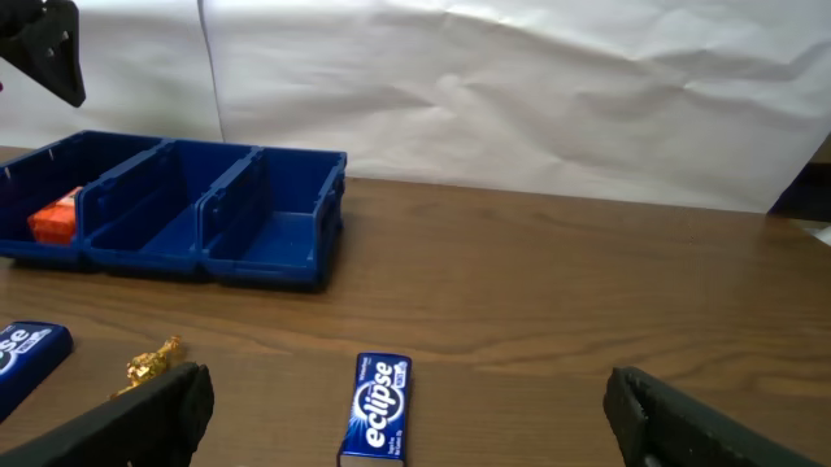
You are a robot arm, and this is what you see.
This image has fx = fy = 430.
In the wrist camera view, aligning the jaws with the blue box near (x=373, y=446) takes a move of 2.4 cm left and 14.4 cm down.
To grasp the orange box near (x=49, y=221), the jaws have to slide left.
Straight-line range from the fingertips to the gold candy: 26.1 cm.
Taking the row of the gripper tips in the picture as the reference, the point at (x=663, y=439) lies below it.
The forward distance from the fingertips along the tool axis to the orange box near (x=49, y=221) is 25.7 cm.
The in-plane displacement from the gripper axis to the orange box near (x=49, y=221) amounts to 32.7 cm left and 9.1 cm down.
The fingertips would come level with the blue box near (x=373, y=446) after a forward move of 8.1 cm.
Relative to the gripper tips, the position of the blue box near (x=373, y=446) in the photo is lower.
